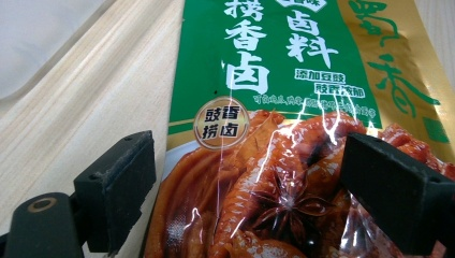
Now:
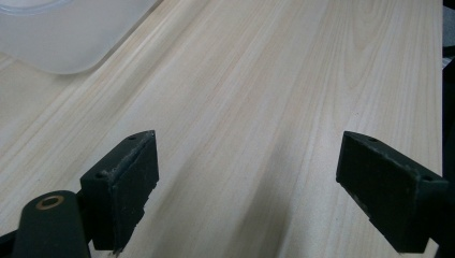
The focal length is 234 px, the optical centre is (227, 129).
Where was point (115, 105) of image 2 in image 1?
[48, 142]
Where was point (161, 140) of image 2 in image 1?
hidden
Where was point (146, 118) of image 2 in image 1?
[89, 157]
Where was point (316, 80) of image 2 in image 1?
hidden
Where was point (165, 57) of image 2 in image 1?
[118, 72]
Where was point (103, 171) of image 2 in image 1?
on the gripper
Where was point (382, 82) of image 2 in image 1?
hidden
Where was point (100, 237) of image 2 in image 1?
on the gripper
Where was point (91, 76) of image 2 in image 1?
[18, 104]
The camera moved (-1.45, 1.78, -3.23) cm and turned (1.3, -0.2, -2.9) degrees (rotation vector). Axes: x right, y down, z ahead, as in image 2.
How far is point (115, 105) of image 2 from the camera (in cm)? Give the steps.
In image 1: (48, 142)
Lens distortion: small
With the camera's turn undone = (48, 142) rotated by (-1.3, 0.2, 2.9) degrees = (49, 138)
Parallax in x = 49 - 115 = -66 px
Pixels from centre = 49 - 227 = -178 px
Depth = (focal length * move right - pixels from centre * move ahead) / parallax = (234 * (-1.45) - (-178) * (-3.23)) / (-66) = (-339.3 - 574.94) / (-66) = -914.24 / (-66) = 13.9 cm
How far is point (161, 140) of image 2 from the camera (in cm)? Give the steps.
In image 1: hidden, so can't triangulate
Depth ≈ 13.2 cm
